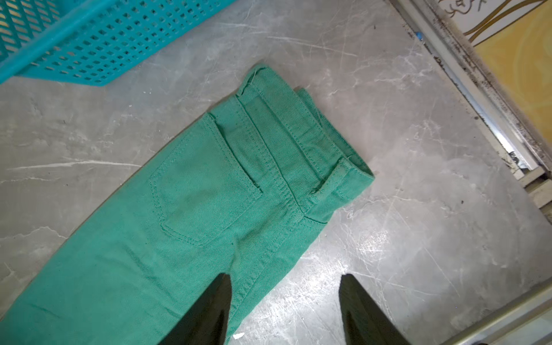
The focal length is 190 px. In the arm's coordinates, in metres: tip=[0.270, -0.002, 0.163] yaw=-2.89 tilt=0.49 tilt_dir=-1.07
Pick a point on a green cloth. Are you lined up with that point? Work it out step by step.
Green cloth: at (228, 204)
Going straight down, the gripper lands at: (294, 221)
Gap right in the image ≈ -0.089 m
Gap up in the image ≈ 0.012 m
Image right, in the arm's axes = (cos(yaw), sin(yaw)) = (cos(-2.89), sin(-2.89)) = (-0.969, -0.249)
Image up, in the arm's axes = (-sin(yaw), cos(yaw)) = (0.249, -0.969)
Move = gap right × image right + gap up × image up = -0.089 × (-0.969, -0.249) + 0.012 × (0.249, -0.969) = (0.089, 0.011) m
Goal = tip + move = (0.270, -0.002) + (0.089, 0.011) = (0.359, 0.009) m
Length of the move = √(0.089² + 0.011²) = 0.090 m
Lined up (within 0.02 m)? 0.090 ≥ 0.02, so no
